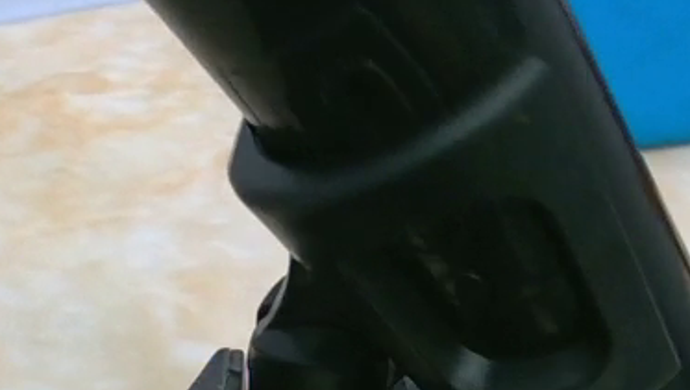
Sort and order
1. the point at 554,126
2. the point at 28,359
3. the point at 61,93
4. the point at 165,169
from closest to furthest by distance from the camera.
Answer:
1. the point at 554,126
2. the point at 28,359
3. the point at 165,169
4. the point at 61,93

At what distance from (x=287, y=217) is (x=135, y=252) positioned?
0.285 m

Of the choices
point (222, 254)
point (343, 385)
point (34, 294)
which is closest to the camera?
point (343, 385)

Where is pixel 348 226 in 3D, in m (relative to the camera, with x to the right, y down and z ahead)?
(0.000, 0.003, 0.081)

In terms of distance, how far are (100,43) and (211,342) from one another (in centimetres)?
24.3

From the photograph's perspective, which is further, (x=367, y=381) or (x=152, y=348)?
(x=152, y=348)

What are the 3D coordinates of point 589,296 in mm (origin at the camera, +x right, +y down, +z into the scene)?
(27, 11, 87)

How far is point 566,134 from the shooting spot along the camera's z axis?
77 mm

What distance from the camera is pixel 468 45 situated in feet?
0.236

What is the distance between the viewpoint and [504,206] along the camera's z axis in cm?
8.0

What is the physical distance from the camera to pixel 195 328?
1.057 feet

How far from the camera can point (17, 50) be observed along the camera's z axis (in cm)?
47.0

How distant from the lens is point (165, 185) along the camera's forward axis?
38.8 centimetres

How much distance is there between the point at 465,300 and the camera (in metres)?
0.088

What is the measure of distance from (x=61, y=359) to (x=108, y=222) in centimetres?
7.9

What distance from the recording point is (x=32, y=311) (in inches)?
12.65

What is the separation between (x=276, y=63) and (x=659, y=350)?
5.6cm

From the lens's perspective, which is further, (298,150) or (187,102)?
(187,102)

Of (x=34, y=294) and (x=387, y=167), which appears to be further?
(x=34, y=294)

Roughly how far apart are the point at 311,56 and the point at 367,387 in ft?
0.185

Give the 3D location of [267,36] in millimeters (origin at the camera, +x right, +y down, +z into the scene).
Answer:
(-7, -14, 72)

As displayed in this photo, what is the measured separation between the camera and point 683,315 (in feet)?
0.318
